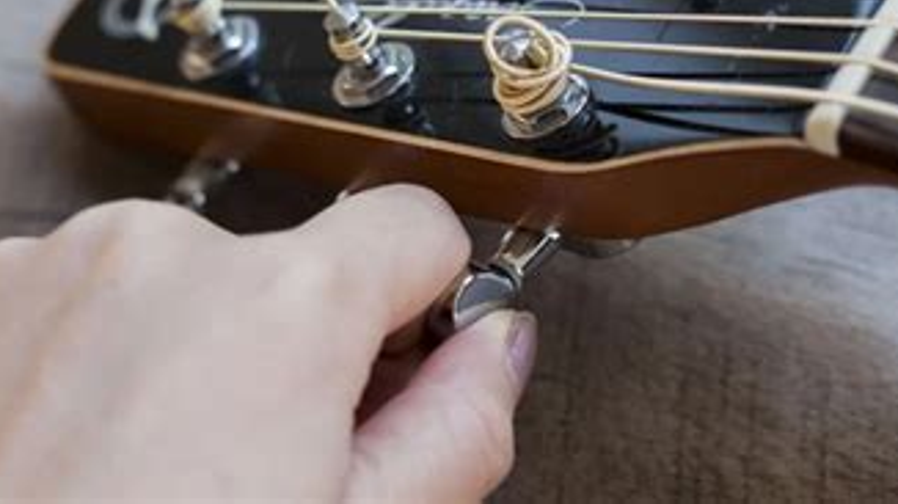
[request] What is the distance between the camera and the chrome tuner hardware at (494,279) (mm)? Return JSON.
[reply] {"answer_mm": 530}
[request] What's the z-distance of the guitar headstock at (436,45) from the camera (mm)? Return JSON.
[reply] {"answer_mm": 561}
